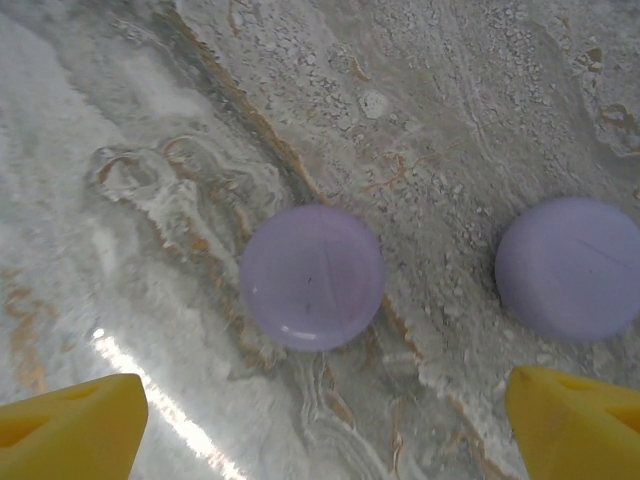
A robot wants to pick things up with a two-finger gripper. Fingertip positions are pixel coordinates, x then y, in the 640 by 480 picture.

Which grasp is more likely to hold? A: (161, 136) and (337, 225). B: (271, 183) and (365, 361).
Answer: B

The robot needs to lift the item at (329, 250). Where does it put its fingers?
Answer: [[222, 228], [401, 320]]

